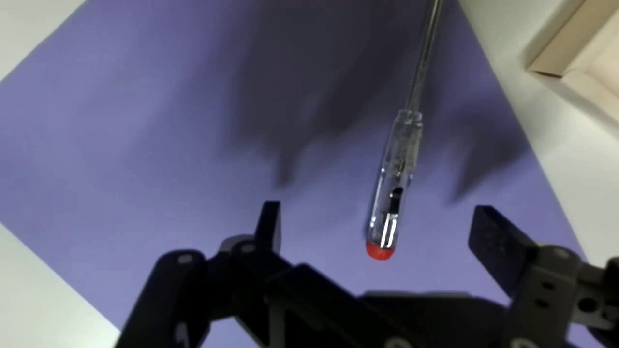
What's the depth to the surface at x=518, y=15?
Around 155 millimetres
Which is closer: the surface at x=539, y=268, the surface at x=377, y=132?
The surface at x=539, y=268
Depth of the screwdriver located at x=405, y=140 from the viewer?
Around 173 millimetres
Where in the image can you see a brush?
I don't see the brush anywhere in the frame.
